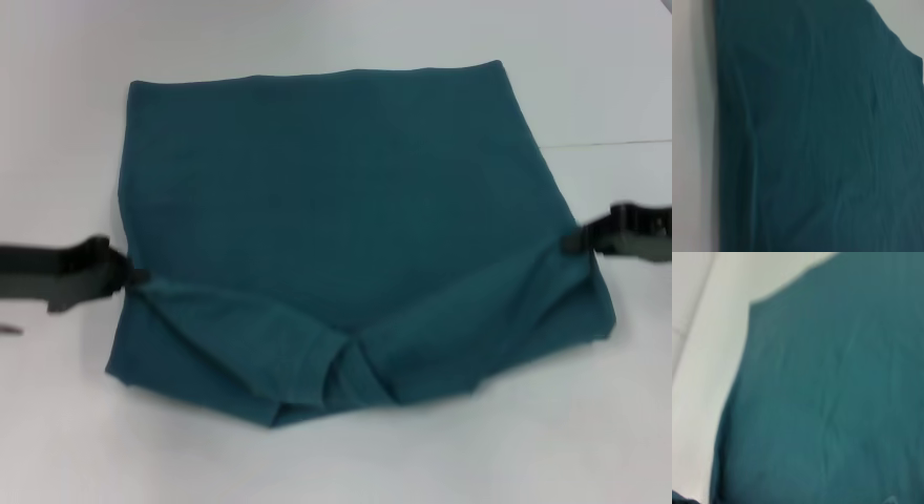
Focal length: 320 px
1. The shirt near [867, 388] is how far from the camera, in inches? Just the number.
14.4
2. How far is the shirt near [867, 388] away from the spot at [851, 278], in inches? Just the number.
7.6
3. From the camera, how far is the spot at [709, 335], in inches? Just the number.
31.3
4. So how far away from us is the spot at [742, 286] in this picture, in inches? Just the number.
30.4
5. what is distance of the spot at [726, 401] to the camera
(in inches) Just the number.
23.5
